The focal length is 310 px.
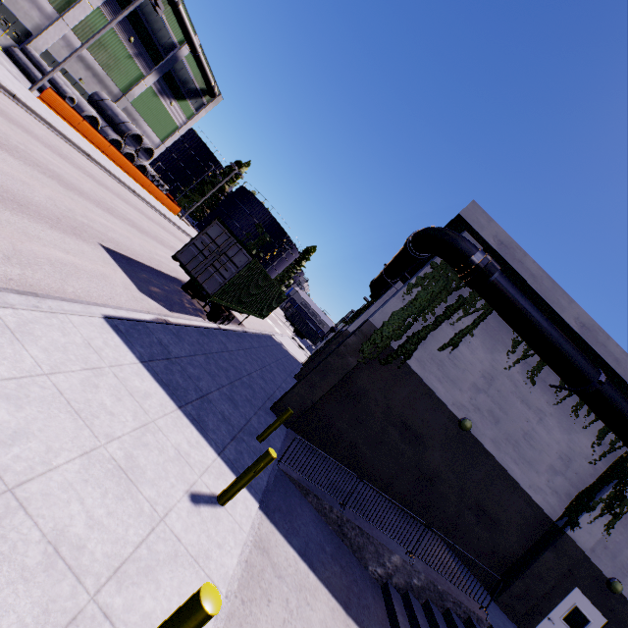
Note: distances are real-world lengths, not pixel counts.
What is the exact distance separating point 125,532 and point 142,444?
1.42 metres

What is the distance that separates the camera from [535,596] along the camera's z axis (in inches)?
424

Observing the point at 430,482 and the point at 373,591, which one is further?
the point at 430,482

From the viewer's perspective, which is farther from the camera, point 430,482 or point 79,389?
point 430,482

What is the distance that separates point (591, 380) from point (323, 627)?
10660 millimetres

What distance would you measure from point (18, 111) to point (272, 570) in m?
21.3

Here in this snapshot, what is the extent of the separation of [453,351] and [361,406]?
4.11m

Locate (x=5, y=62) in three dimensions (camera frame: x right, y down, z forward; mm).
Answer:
(-20793, -16958, 21156)

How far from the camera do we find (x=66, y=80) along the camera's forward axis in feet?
88.8

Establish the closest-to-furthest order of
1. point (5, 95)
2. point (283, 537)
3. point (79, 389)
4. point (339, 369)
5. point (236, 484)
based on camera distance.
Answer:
point (79, 389)
point (236, 484)
point (283, 537)
point (339, 369)
point (5, 95)

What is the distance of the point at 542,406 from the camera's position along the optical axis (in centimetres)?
1177

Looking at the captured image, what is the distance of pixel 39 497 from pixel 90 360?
8.56 ft

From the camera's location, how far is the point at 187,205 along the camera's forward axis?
195 ft

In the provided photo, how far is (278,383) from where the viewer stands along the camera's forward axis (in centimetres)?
1599

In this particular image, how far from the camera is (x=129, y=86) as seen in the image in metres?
32.6

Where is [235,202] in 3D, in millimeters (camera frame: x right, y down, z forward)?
(-14968, -21370, 60250)

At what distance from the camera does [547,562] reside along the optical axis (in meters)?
10.9

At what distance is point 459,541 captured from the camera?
11.5 meters

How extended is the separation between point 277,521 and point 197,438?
236 centimetres

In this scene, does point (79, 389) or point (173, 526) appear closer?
point (173, 526)

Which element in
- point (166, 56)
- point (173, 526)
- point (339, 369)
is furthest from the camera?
point (166, 56)

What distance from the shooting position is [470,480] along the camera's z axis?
38.1 feet

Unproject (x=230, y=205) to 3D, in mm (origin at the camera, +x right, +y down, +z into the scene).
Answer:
(-16156, -20881, 60469)
